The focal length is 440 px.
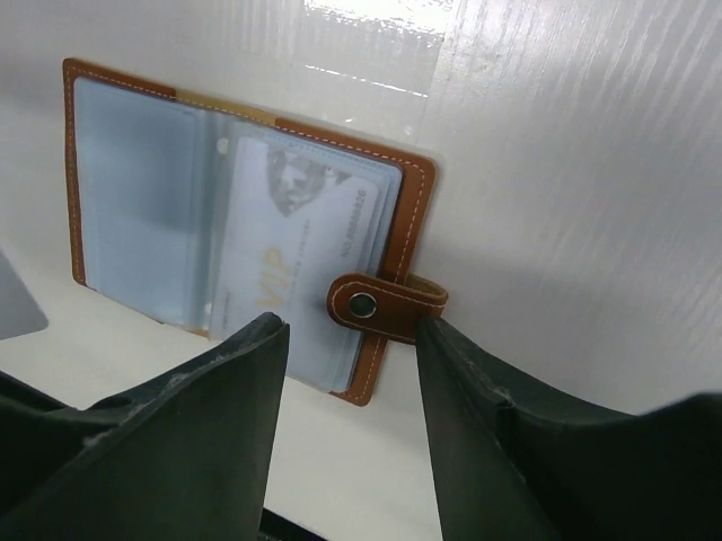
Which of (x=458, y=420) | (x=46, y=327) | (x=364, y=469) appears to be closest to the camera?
(x=458, y=420)

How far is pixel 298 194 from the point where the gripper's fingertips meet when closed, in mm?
48

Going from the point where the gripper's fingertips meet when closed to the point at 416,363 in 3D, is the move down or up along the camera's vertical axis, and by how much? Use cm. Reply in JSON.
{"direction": "down", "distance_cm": 2.1}

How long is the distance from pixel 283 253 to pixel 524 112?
0.306 feet

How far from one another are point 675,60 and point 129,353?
249mm

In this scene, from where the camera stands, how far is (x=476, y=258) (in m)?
0.147

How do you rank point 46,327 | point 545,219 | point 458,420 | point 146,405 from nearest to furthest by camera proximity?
point 146,405 → point 458,420 → point 545,219 → point 46,327

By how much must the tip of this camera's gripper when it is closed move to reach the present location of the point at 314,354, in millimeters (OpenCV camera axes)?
(-19, 19, 25)

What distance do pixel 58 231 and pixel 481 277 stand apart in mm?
197

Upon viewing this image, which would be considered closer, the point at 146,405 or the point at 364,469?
the point at 146,405

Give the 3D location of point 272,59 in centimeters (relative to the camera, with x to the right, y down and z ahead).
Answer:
(-3.2, -6.7, 14.4)

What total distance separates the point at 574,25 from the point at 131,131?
0.513 ft

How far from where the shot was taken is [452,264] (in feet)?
0.494

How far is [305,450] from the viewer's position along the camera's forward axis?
0.677ft

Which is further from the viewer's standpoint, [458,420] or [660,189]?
[660,189]

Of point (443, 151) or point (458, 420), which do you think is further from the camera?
point (443, 151)

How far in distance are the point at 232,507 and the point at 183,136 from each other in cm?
12.8

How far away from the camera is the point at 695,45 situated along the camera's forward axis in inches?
4.33

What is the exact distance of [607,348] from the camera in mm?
145

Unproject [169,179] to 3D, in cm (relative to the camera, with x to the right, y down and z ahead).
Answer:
(-7.8, -3.2, 16.9)

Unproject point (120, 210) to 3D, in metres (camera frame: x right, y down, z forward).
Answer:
(-0.106, -0.022, 0.183)

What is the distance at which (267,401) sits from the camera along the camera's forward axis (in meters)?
0.117

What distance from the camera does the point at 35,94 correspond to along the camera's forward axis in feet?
0.588

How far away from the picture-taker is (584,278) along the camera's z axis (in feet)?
0.455

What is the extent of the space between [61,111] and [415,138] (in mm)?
151

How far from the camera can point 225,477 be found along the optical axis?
80 millimetres

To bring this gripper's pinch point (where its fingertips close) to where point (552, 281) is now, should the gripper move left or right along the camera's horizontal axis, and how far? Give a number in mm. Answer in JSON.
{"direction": "right", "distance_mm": 63}
